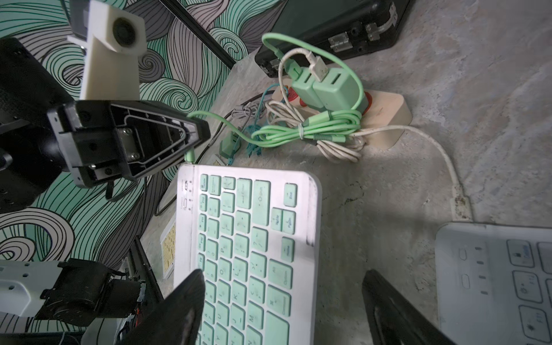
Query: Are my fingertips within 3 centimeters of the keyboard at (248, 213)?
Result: No.
